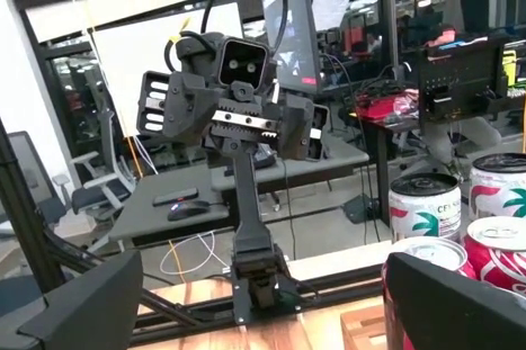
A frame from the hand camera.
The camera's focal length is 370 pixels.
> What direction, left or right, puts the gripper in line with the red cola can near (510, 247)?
Right, I think.
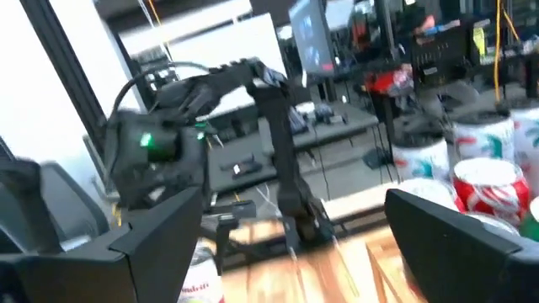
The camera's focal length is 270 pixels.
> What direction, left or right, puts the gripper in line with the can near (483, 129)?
Right, I think.
